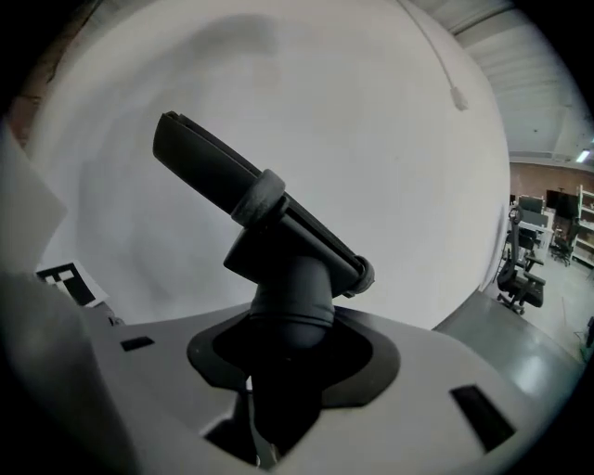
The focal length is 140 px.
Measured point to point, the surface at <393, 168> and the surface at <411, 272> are 40 centimeters apart.
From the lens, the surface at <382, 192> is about 38 centimeters away.
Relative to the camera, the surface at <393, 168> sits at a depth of 37 centimeters.
